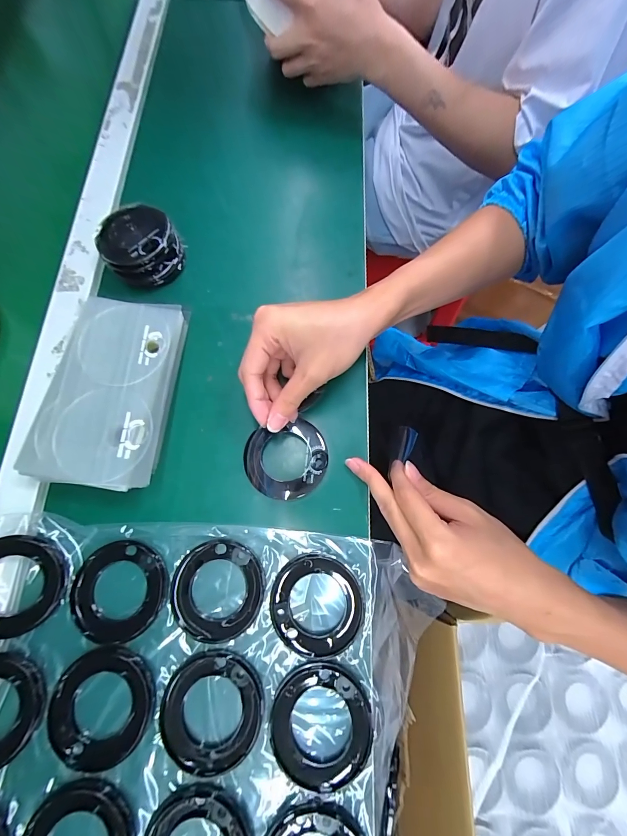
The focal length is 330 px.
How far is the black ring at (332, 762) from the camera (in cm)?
25.1
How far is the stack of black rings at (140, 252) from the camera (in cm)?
35.5
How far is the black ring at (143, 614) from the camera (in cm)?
27.8
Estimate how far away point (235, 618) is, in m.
0.278
